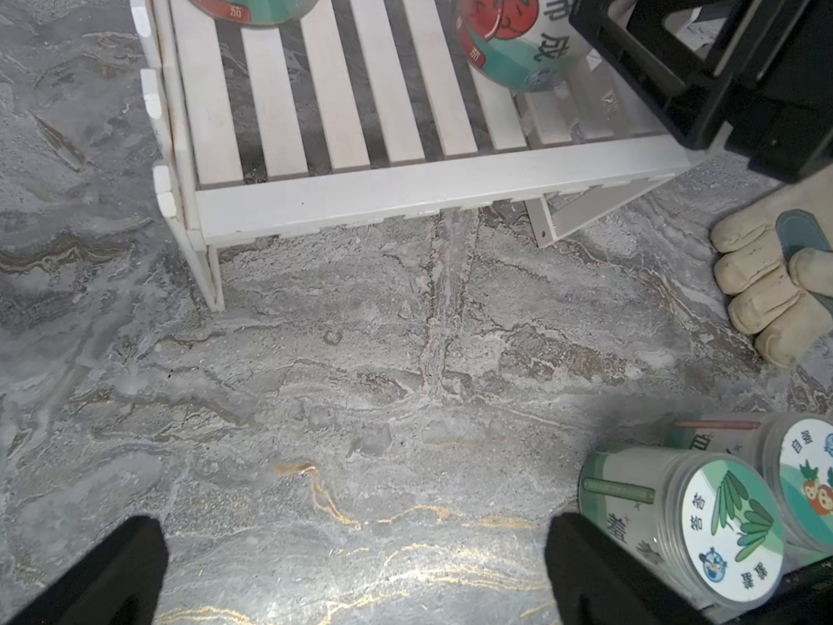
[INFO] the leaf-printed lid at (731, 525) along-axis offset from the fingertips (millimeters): 112
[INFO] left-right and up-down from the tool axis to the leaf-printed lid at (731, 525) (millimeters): 233 right, 145 down
